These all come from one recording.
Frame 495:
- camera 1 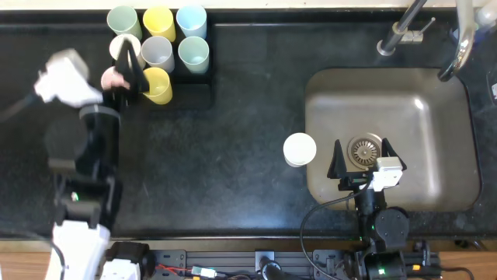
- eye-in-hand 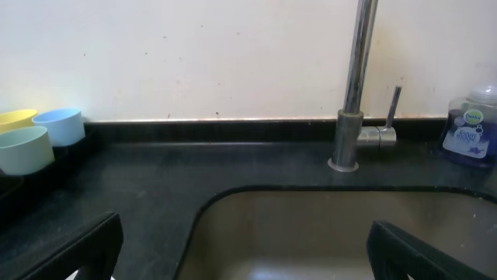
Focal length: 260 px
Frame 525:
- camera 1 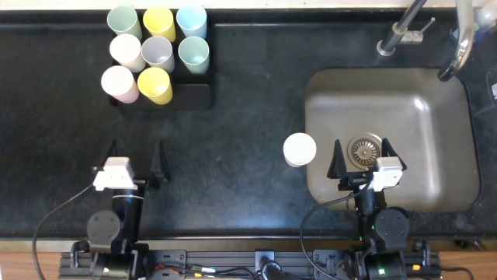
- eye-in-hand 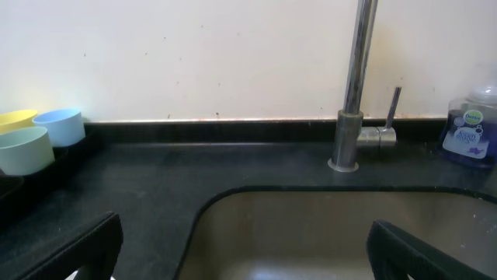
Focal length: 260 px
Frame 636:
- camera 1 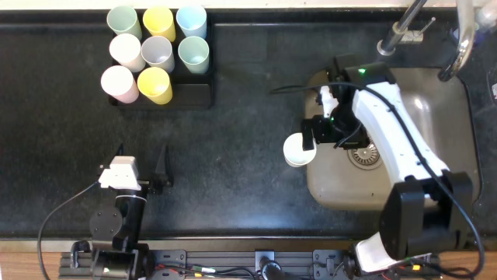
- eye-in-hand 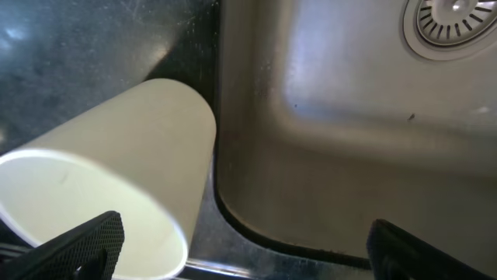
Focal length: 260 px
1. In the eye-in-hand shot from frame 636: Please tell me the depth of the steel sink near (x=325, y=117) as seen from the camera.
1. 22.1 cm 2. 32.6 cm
2
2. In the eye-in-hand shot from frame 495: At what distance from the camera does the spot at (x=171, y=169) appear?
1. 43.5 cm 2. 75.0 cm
1
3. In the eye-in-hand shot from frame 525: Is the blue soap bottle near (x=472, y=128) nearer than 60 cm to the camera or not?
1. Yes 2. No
1
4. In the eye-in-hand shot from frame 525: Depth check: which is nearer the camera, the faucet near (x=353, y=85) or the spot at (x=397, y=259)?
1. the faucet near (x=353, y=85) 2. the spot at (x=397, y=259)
2
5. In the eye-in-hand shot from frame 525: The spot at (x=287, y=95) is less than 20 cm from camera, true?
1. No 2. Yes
1
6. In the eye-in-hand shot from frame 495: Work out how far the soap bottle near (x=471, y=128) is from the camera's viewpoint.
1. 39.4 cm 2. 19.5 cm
1
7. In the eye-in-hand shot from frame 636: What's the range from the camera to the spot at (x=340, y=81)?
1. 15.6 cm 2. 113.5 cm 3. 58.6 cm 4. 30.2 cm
4
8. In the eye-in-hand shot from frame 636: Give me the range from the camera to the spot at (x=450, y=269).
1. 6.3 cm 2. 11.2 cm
1
